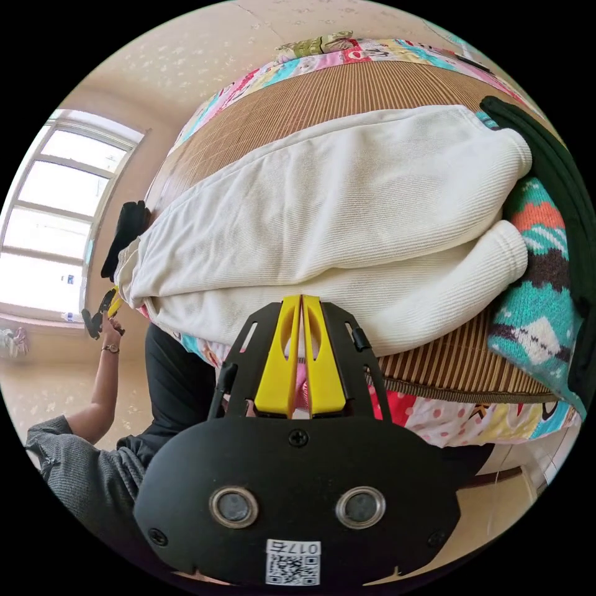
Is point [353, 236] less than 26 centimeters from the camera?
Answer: yes
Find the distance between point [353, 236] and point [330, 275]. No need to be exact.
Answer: 4 centimeters
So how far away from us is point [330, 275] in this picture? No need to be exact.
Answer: 16 centimeters
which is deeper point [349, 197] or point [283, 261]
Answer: point [283, 261]
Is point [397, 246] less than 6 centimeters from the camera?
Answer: no
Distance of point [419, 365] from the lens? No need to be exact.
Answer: 14 centimeters
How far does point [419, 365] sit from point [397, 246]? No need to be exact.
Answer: 11 centimeters
